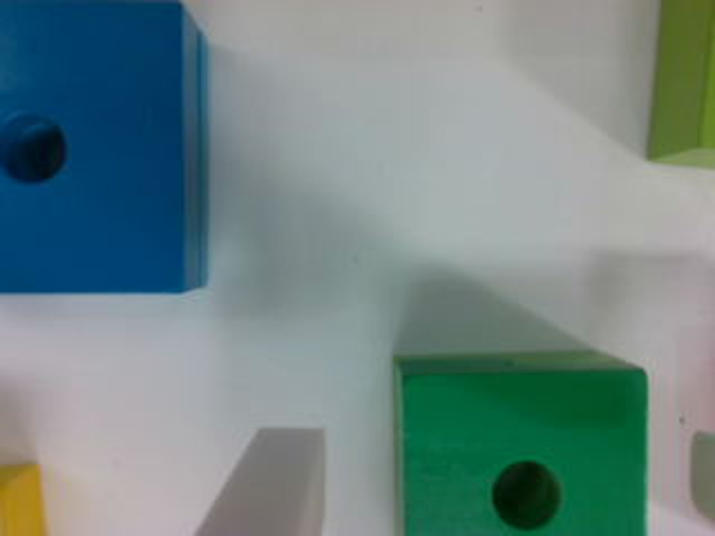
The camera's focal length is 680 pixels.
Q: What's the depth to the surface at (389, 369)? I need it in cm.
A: 19.5 centimetres
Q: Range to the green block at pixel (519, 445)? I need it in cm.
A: 16.5 centimetres
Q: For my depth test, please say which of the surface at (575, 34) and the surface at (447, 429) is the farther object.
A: The surface at (575, 34)
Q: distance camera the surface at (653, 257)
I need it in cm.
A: 19.6 centimetres
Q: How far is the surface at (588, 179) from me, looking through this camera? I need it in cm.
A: 19.4 centimetres
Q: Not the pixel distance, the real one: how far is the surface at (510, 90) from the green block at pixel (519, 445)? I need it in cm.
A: 9.6 centimetres
